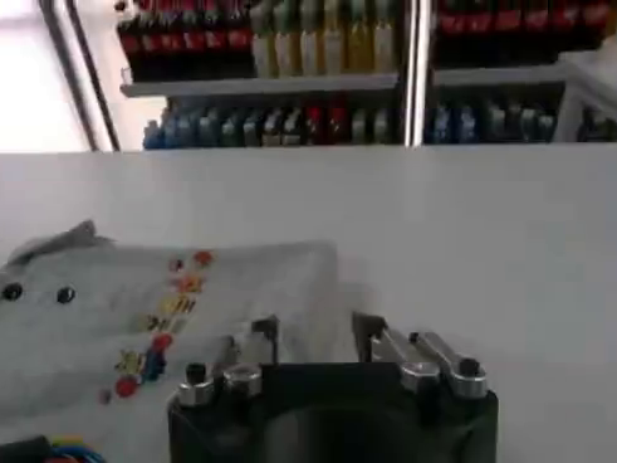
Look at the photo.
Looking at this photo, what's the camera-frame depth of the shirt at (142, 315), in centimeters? around 30.0 centimeters
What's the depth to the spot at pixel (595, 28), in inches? around 42.9 inches
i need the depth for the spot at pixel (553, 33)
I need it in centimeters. around 111.2 centimeters
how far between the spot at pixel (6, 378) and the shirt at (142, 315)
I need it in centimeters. around 8.8 centimeters
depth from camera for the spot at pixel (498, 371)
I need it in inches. around 9.7 inches
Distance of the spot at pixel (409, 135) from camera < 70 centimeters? no
